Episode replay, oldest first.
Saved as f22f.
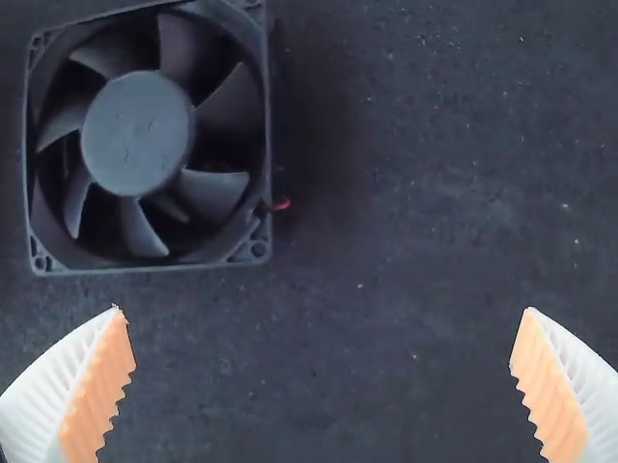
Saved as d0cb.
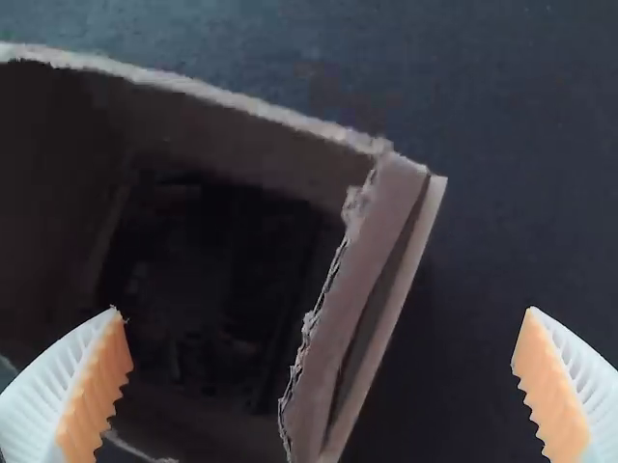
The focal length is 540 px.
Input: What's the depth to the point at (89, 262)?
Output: 26.1cm
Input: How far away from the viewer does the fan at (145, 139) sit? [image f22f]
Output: 16.6cm
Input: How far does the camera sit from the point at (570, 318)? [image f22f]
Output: 20.4cm
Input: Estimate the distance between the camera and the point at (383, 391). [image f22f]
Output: 21.0cm
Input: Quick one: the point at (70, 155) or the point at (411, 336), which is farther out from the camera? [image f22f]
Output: the point at (411, 336)
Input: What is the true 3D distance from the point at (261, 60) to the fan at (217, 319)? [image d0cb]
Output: 16.4cm
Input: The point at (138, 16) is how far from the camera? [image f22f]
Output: 16.1cm
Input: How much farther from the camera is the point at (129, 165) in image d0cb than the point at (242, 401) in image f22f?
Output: 5.9cm
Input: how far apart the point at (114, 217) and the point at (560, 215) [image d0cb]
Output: 24.5cm
